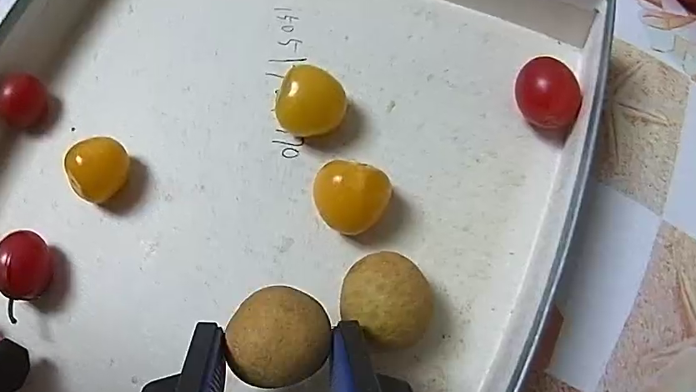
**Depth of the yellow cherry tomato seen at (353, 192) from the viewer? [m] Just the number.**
0.14

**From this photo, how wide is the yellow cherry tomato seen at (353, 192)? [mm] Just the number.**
21

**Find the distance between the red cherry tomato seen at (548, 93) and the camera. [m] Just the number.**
0.14

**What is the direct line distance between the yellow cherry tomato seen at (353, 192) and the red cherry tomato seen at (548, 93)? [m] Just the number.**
0.07

